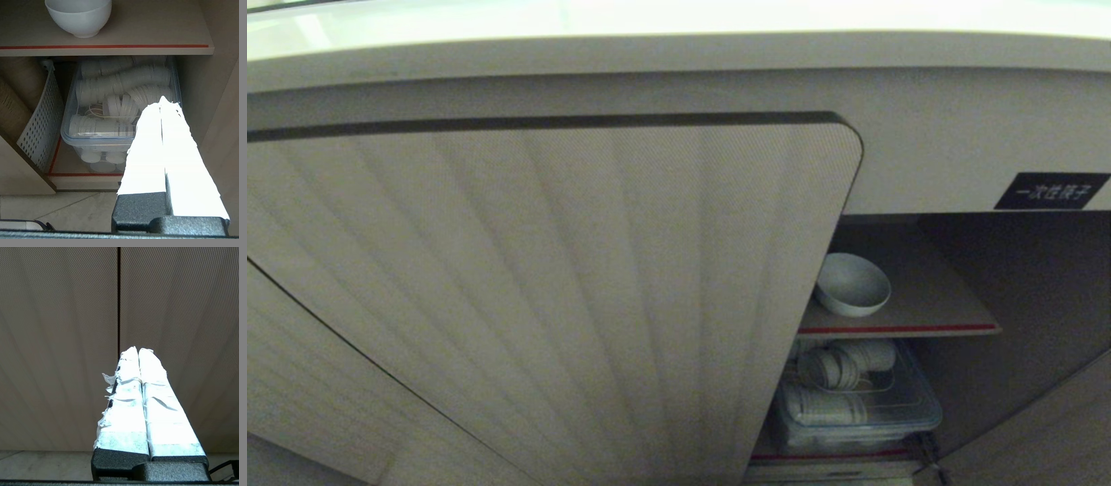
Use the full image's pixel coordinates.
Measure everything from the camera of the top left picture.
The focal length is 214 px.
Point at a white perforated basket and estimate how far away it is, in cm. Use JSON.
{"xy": [40, 132], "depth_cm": 62.9}
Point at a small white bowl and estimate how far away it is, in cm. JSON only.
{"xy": [79, 15], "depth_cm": 34.5}
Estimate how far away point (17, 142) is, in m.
0.52
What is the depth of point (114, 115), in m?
0.57
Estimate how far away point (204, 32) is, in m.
0.41
